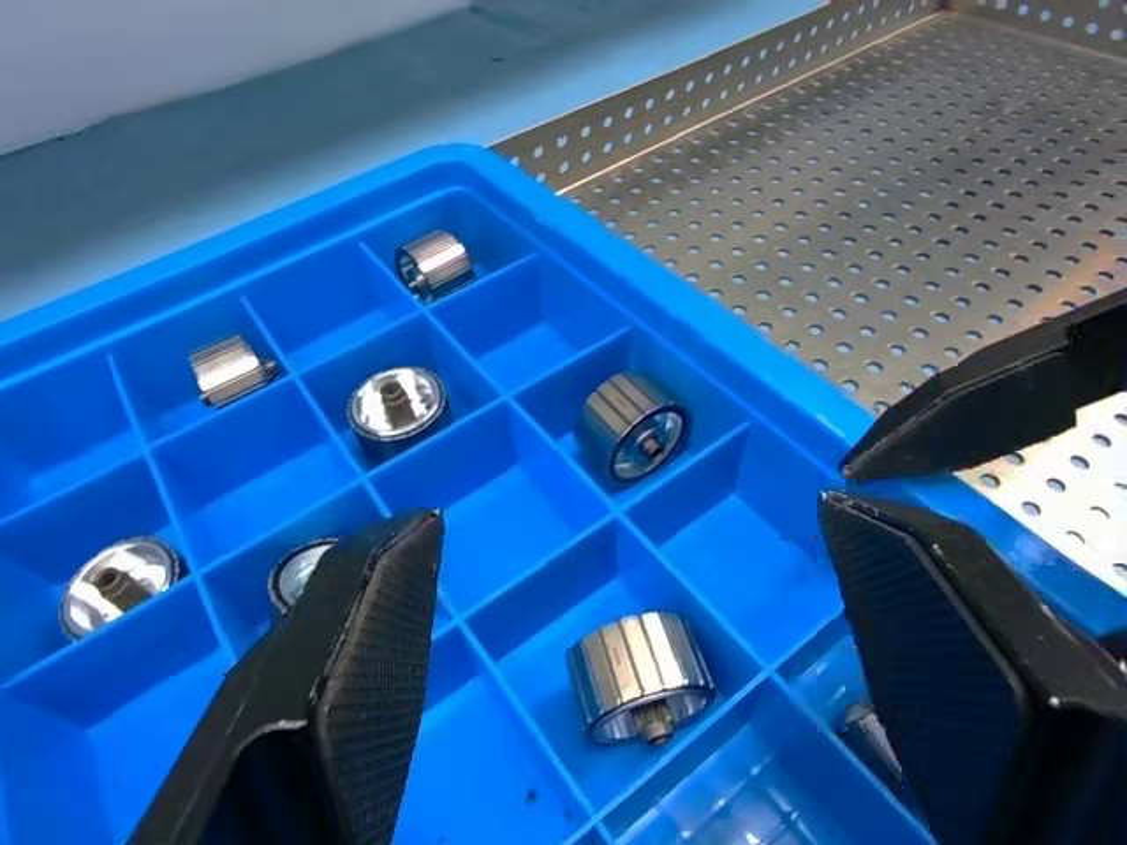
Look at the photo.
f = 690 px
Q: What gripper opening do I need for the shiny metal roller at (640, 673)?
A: 1.3 inches
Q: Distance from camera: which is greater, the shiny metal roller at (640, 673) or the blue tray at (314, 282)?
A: the blue tray
